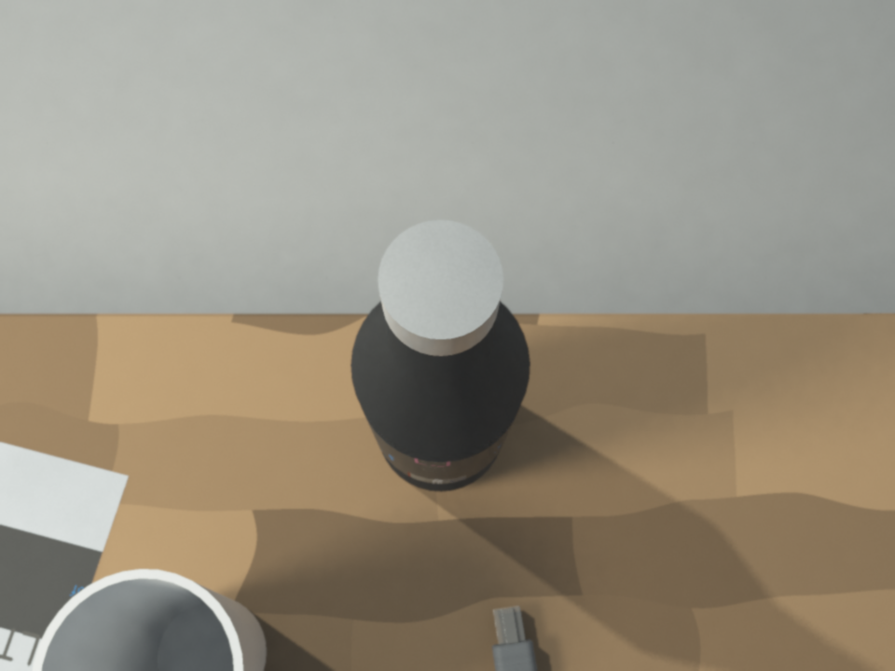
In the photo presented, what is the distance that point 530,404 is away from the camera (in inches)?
17.91

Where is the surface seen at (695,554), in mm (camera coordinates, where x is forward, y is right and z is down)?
(438, 114, 101)

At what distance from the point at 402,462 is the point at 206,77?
100.6 centimetres

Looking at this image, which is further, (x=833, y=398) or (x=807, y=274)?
(x=807, y=274)

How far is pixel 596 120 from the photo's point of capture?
1.234 m

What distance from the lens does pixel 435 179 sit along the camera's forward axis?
121.2 cm

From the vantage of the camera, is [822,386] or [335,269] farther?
[335,269]

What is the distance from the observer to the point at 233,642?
12.86 inches

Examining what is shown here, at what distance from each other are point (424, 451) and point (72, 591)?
218 mm

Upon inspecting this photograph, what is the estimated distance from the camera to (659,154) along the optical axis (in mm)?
1223

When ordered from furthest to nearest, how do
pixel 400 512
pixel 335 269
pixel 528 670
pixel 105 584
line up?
pixel 335 269 → pixel 400 512 → pixel 528 670 → pixel 105 584

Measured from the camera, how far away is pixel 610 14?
1.273 m

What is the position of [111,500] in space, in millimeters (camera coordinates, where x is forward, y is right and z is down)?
(442, -156, 77)

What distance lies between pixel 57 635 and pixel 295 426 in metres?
0.150

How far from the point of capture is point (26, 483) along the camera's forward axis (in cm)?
44.4

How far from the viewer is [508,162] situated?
1.218m

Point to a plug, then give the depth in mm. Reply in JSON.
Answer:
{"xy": [512, 642], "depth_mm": 416}

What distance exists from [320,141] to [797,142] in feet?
2.016
